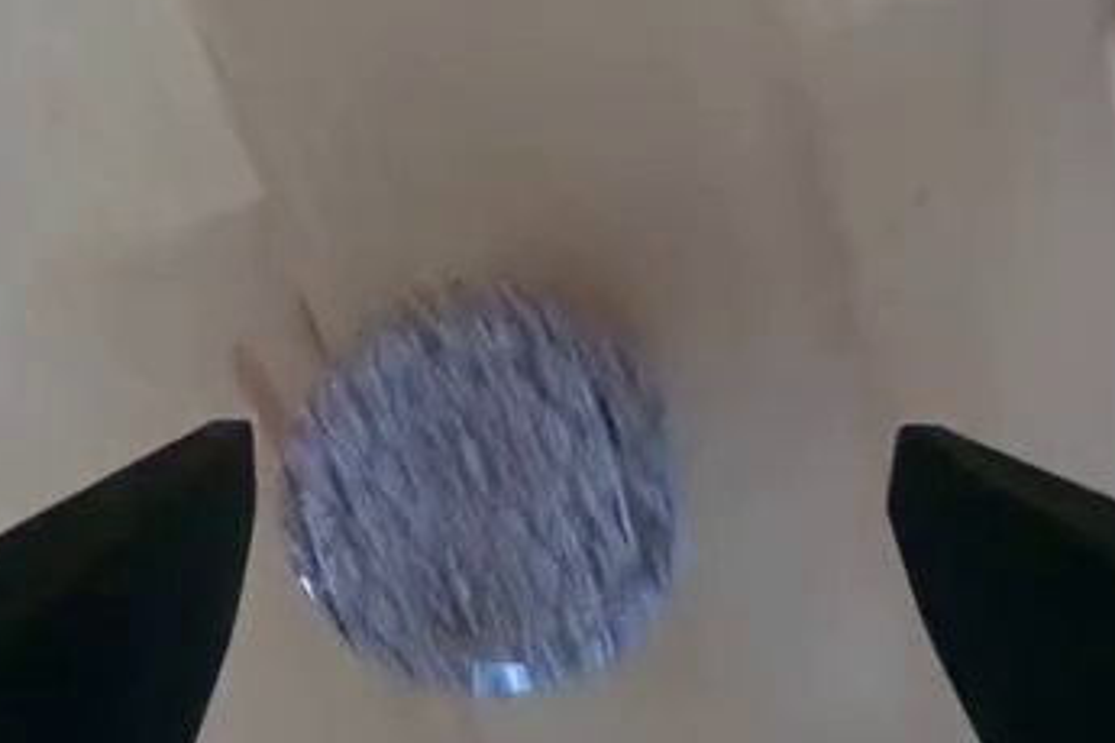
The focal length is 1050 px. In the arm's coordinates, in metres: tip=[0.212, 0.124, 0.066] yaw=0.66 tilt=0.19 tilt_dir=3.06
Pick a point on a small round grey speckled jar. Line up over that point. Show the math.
Small round grey speckled jar: pixel (489, 492)
Going straight down, the gripper lands at: (603, 343)
Gap right in the picture ≈ -0.016 m
Gap up in the picture ≈ -0.022 m
Picture right, in the arm's axes = (cos(yaw), sin(yaw)) = (cos(0.66), sin(0.66)) = (0.790, 0.613)
Picture up, in the arm's axes = (-sin(yaw), cos(yaw)) = (-0.613, 0.790)
Move = gap right × picture right + gap up × picture up = -0.016 × (0.790, 0.613) + (-0.022) × (-0.613, 0.790) = (0.001, -0.027) m
Target = tip + move = (0.212, 0.124) + (0.001, -0.027) = (0.213, 0.097) m
Distance to move = √(0.001² + (-0.027)²) = 0.027 m
Lined up to begin with (within 0.02 m)? 0.027 ≥ 0.02, so no
